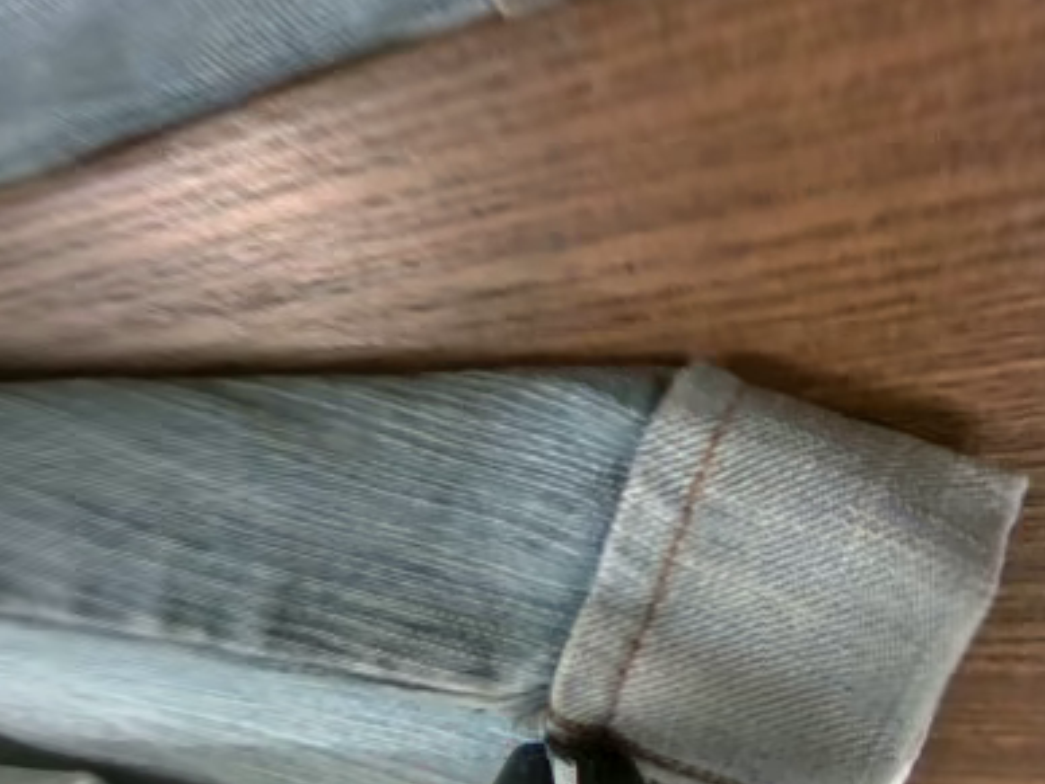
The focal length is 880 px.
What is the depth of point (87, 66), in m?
0.097
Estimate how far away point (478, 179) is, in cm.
9.0
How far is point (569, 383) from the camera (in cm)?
9.4
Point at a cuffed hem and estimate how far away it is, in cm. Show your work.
Location: (803, 548)
Edges: (587, 601), (926, 726)
Size in pixels = √((926 - 587)² + (726 - 601)²) = 361 px
Actual size ≈ 3.8 cm
Depth = focal length × actual size / size in pixels = 880 × 3.8 / 361 = 9.3 cm
